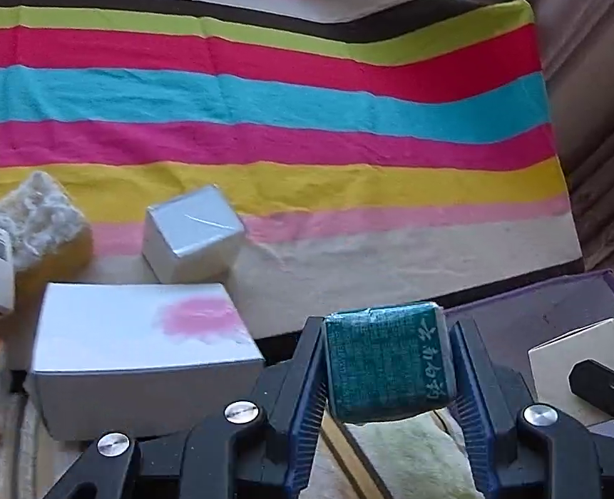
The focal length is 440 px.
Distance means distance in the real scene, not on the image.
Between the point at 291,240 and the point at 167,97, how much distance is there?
0.15 metres

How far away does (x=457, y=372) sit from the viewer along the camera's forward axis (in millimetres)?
96

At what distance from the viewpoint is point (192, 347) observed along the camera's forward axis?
159 millimetres

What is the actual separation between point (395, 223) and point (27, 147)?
274mm

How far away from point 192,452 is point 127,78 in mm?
318

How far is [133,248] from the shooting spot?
9.35 inches

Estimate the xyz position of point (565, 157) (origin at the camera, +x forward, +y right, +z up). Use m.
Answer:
(0.980, 0.664, 0.233)

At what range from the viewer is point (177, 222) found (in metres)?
0.21

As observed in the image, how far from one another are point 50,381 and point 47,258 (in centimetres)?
8.1

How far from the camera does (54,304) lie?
164 mm

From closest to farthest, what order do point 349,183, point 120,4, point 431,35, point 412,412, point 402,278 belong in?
point 412,412 → point 402,278 → point 349,183 → point 120,4 → point 431,35

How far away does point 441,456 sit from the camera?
17.4cm

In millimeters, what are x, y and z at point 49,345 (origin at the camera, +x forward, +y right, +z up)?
(140, -96, -36)

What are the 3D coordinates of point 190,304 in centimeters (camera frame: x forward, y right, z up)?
(18.8, -5.1, -2.4)

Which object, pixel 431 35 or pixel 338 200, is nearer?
pixel 338 200

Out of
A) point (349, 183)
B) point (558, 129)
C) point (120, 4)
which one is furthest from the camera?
point (558, 129)

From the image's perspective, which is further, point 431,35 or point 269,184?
point 431,35

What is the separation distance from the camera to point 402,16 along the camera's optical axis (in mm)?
499

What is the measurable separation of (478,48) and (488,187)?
0.20 m

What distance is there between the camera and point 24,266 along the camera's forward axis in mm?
177

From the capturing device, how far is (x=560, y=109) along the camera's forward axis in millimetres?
777

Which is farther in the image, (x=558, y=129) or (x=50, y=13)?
(x=558, y=129)
